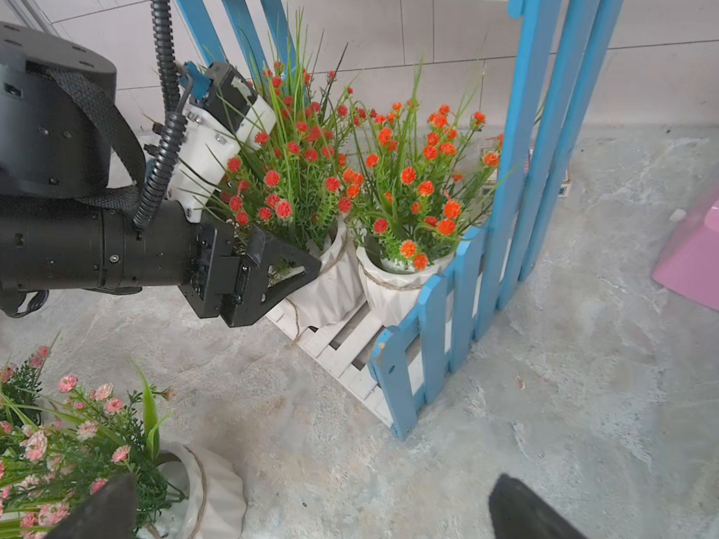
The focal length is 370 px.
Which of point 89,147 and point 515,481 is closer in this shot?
point 515,481

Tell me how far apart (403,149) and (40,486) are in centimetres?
28.6

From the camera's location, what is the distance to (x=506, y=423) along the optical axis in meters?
0.321

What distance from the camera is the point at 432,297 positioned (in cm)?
22.5

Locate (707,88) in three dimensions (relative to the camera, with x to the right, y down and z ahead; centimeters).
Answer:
(35.9, -17.6, 44.0)

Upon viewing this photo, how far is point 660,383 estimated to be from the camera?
32.0 cm

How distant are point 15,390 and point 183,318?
193mm

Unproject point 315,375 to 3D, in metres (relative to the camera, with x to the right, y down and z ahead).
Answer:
(-0.048, 0.103, 0.374)

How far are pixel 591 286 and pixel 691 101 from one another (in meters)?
0.245

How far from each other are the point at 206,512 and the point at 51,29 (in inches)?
32.60

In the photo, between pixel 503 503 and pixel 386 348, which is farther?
pixel 386 348

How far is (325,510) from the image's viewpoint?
30.8 cm

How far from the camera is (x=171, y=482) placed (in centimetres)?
27.0

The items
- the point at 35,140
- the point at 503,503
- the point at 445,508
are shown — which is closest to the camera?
the point at 503,503

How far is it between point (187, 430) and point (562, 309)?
39.0cm

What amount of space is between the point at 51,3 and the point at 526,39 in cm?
81.7

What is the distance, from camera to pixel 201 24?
0.996ft

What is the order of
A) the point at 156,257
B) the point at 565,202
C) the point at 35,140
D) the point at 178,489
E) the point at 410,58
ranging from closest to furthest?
the point at 35,140
the point at 156,257
the point at 178,489
the point at 565,202
the point at 410,58

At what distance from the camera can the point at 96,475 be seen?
0.590ft

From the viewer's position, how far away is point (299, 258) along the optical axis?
0.874 ft

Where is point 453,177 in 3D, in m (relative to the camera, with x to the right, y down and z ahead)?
(0.064, -0.060, 0.272)

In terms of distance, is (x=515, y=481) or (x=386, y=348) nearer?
(x=515, y=481)

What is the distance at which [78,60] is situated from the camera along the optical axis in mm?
158
